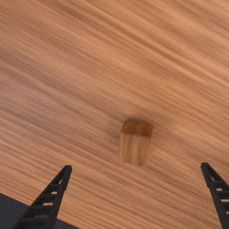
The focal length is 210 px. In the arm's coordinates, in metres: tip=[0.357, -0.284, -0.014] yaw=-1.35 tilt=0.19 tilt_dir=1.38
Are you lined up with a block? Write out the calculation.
Block: at (134, 143)
Where the gripper would land: (141, 145)
Gap right in the image ~ -0.006 m
Gap up in the image ~ 0.001 m
Image right, in the arm's axes = (cos(yaw), sin(yaw)) = (cos(-1.35), sin(-1.35)) = (0.219, -0.976)
Image up, in the arm's axes = (-sin(yaw), cos(yaw)) = (0.976, 0.219)
Move = gap right * image right + gap up * image up = -0.006 * (0.219, -0.976) + 0.001 * (0.976, 0.219) = (0.000, 0.006) m
Target = tip + move = (0.357, -0.284) + (0.000, 0.006) = (0.357, -0.278) m
Length of the move = sqrt(0.000**2 + 0.006**2) = 0.006 m
Lined up (within 0.02 m)? 0.006 < 0.02, so yes
